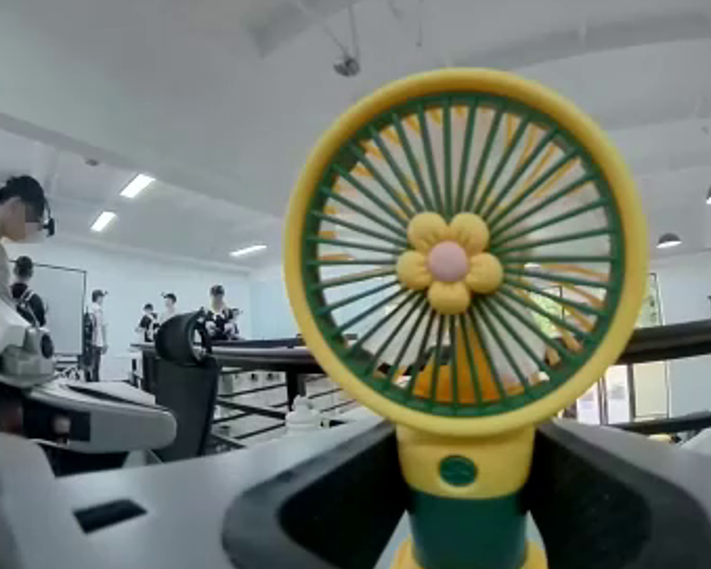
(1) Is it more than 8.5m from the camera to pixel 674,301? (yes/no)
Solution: No
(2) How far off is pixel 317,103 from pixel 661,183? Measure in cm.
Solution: Approximately 540.7cm.
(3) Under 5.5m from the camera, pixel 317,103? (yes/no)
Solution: Yes
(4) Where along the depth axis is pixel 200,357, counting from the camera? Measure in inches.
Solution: Pixel 200,357 sits about 39.9in away.
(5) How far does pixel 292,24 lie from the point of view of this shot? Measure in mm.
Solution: That's 2252mm.
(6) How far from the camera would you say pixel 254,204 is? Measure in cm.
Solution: The depth is 278.9cm.
